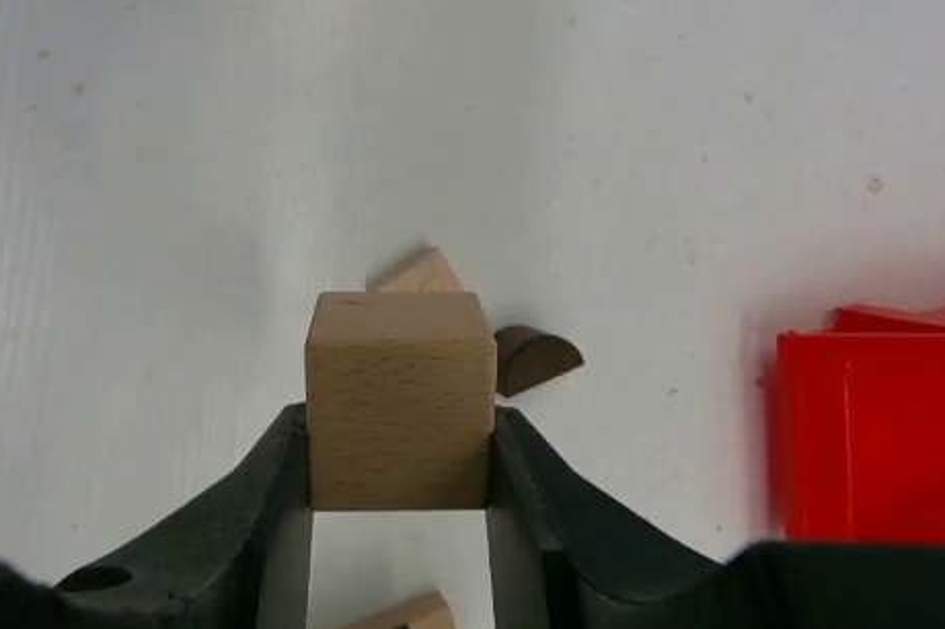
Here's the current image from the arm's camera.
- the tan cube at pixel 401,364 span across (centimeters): 2.9
